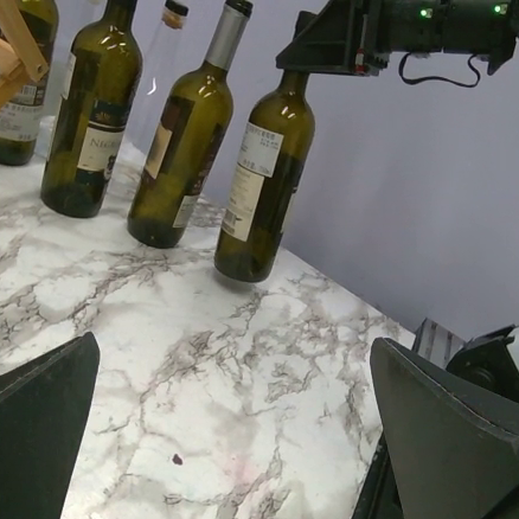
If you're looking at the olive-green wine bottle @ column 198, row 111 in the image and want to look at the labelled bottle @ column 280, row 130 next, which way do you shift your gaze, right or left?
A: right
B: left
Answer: A
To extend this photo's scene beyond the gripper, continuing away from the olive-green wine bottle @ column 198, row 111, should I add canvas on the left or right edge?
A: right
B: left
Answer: A
